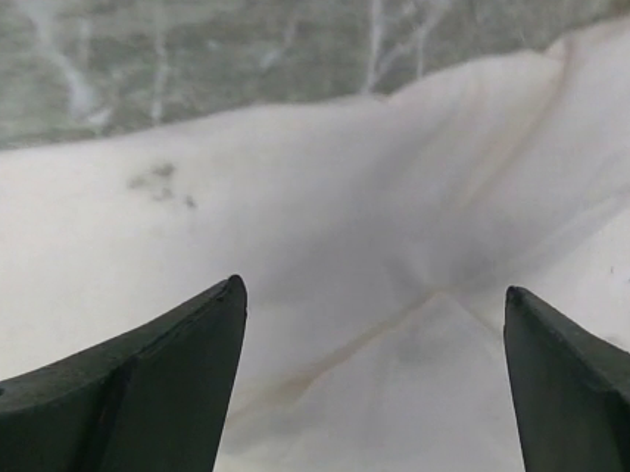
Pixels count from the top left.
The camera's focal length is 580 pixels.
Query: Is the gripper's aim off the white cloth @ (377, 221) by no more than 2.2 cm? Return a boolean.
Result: False
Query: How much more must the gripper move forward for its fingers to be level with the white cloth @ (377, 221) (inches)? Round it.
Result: 3 in
